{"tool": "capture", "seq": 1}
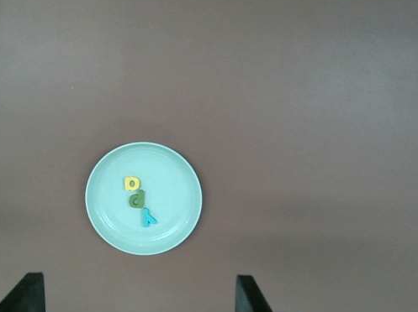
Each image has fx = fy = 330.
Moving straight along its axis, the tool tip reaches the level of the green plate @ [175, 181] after 40 cm.
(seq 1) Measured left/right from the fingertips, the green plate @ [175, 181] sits 3 cm to the right.
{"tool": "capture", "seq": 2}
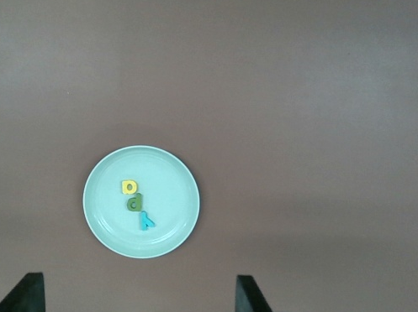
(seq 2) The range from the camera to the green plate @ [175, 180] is 56 cm.
